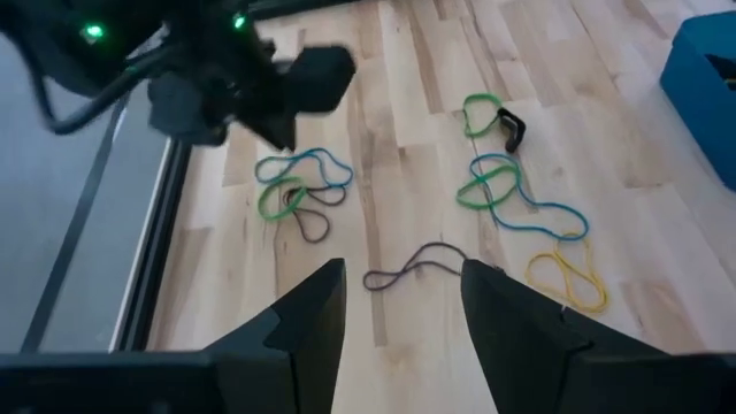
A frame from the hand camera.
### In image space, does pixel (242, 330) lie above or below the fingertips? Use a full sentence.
In the picture, pixel (242, 330) is below the fingertips.

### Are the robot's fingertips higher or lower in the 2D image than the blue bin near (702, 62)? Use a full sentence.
In the 2D image, the robot's fingertips appear lower than the blue bin near (702, 62).

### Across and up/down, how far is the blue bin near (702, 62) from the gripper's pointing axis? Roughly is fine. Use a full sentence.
Move the gripper 12 inches to the right and 3 inches up.

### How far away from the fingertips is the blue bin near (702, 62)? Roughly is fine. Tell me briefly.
I estimate 17 inches.

